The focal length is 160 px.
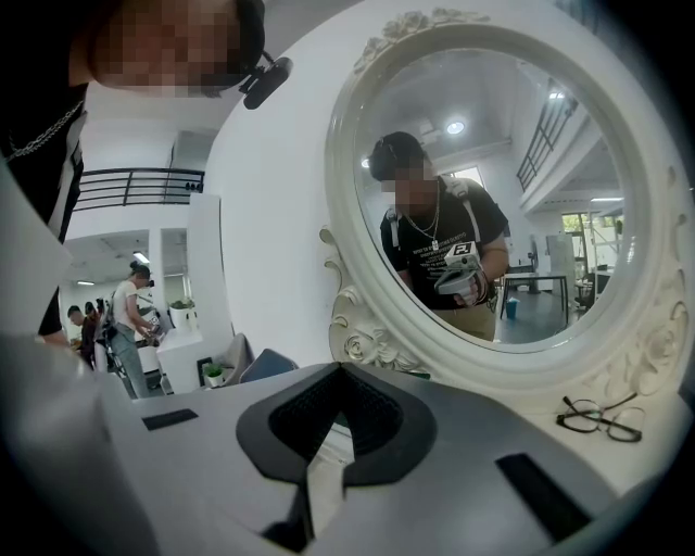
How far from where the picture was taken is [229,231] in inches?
34.53

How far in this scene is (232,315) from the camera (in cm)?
99.9

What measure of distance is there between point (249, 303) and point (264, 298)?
0.687 feet

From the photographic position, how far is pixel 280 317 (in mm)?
552

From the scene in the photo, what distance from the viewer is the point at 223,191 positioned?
0.97 m

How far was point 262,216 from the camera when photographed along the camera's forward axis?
1.817ft

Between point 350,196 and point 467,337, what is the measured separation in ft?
0.96

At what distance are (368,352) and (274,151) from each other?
673 mm

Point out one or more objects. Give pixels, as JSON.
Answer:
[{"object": "oval mirror", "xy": [494, 185]}]

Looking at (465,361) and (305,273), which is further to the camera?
(305,273)

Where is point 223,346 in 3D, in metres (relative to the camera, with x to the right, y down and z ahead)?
(-0.905, 0.498, 1.008)

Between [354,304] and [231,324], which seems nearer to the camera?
[354,304]

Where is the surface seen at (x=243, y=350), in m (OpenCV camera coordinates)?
(-0.598, 0.416, 0.839)

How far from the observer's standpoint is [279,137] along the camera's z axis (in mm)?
435

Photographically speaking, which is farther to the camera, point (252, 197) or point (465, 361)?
point (252, 197)

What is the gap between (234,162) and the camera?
2.620ft

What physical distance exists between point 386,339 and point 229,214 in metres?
1.11

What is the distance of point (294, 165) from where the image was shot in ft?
1.30
